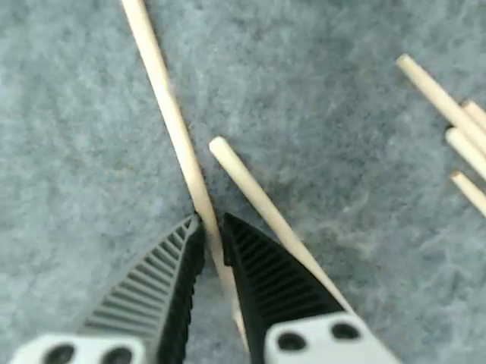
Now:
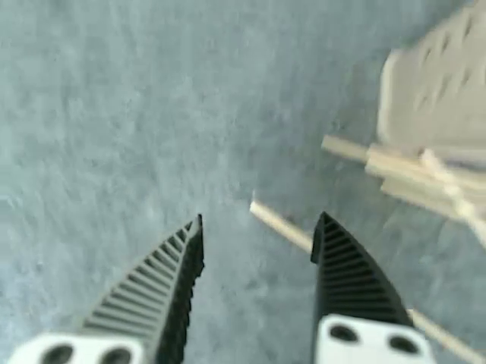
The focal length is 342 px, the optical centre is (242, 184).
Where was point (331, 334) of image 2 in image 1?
on the gripper
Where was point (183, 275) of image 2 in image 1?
on the gripper
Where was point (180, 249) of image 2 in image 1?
on the gripper
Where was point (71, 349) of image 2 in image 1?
on the gripper
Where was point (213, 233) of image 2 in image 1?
[122, 153]
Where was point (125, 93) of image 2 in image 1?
out of view
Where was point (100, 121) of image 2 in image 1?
out of view
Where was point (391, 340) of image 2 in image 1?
on the gripper
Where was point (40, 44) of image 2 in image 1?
out of view
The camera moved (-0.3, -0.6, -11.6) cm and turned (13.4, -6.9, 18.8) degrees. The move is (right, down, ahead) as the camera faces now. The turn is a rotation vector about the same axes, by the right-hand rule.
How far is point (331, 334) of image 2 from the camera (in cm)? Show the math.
In image 1: it moves with the camera, so can't triangulate
Estimated depth: about 7.5 cm
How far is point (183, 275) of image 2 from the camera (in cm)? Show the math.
In image 1: it moves with the camera, so can't triangulate
Estimated depth: about 10.1 cm
